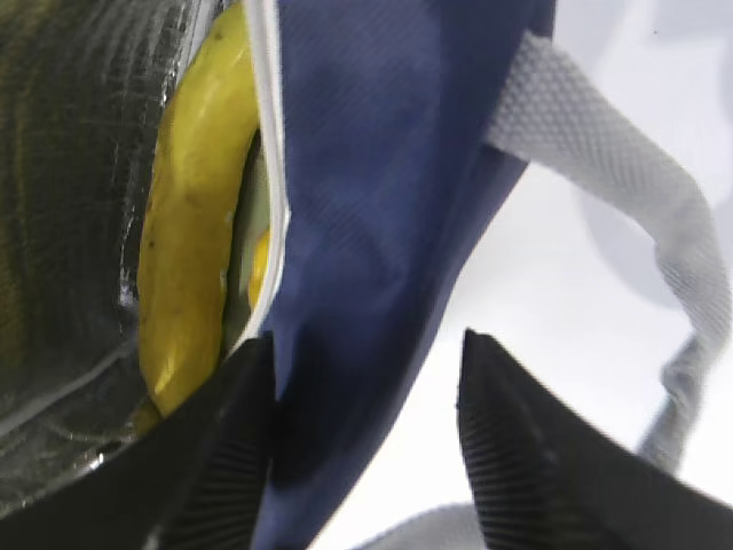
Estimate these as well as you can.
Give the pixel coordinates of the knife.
not visible
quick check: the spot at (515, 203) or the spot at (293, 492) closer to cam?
the spot at (293, 492)
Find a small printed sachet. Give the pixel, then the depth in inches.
not found
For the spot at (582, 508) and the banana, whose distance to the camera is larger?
the banana
